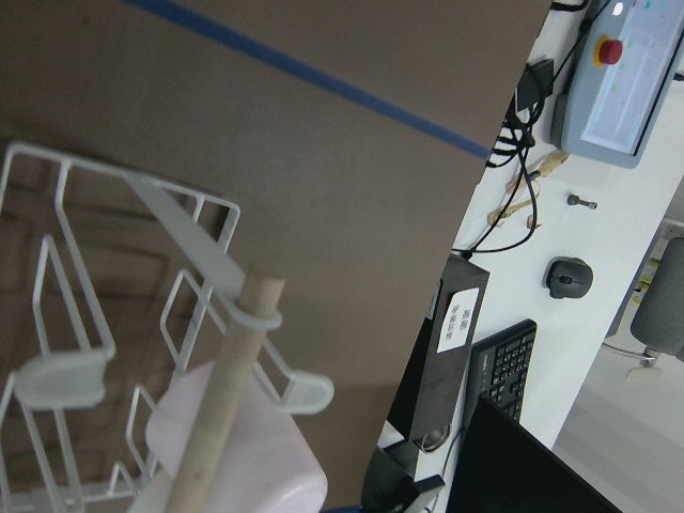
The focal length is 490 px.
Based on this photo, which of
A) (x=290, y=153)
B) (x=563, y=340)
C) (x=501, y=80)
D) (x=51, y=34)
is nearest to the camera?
(x=51, y=34)

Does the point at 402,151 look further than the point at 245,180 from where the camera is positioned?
Yes

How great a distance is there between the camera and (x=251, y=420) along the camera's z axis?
0.256m

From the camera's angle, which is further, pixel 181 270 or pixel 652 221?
pixel 652 221

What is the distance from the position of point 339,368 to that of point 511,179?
0.365m

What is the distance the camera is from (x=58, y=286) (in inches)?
11.56

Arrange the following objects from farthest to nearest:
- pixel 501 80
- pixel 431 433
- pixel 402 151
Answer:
pixel 431 433, pixel 501 80, pixel 402 151

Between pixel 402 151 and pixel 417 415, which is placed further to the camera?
pixel 417 415

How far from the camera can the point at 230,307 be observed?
16.9 centimetres

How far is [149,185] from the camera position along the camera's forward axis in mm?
283

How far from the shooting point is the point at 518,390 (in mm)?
860

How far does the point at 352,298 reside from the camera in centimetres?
43.6

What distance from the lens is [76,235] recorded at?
289mm

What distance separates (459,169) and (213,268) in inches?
12.31

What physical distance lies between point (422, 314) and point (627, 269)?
665mm

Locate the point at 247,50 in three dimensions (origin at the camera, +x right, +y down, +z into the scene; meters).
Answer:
(-0.059, -0.126, 0.305)

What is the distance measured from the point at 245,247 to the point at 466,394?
1.839 feet

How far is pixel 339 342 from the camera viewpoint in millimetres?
447

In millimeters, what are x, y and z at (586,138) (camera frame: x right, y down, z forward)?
(329, -158, 668)

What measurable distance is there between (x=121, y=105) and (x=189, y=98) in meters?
0.039

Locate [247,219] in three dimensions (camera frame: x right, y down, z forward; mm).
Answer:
(-68, -25, 349)

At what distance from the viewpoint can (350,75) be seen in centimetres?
35.1

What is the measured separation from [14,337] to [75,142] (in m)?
0.121
